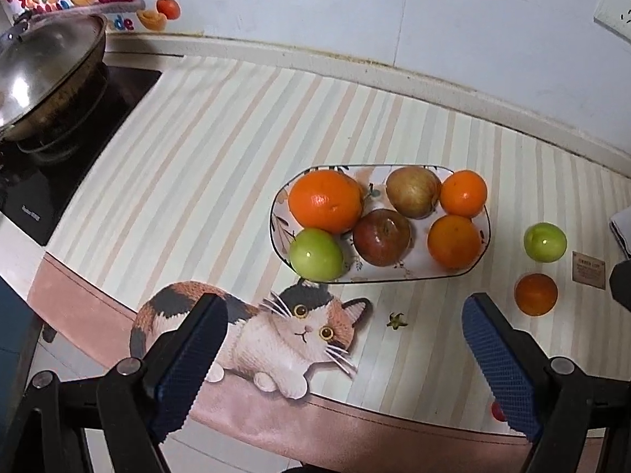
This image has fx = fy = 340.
<question>Would the brownish apple @ 412,191 survive a crop that discards the right half of the image?</question>
<answer>no</answer>
<question>With col = int(2 * x / width), which index would the brownish apple @ 412,191 get, column 1 or column 0?</question>
<answer>column 1</answer>
<question>A sideways reach starts at the dark red apple @ 382,238 and ends at the printed cat. Which image direction is that, right or left?</question>
<answer>left</answer>
<question>If the photo is rotated 90 degrees clockwise, which ends up farther left: the printed cat or the large orange @ 325,200?</question>
<answer>the printed cat</answer>
